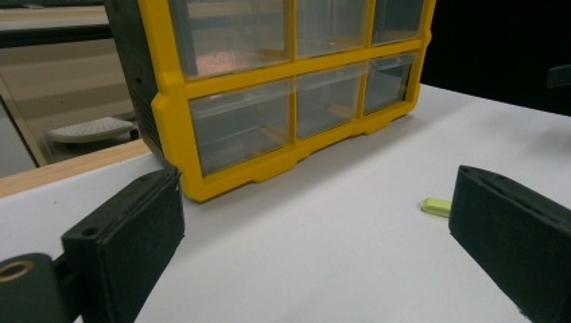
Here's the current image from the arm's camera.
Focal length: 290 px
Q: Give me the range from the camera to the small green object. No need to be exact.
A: Depth: 27 centimetres.
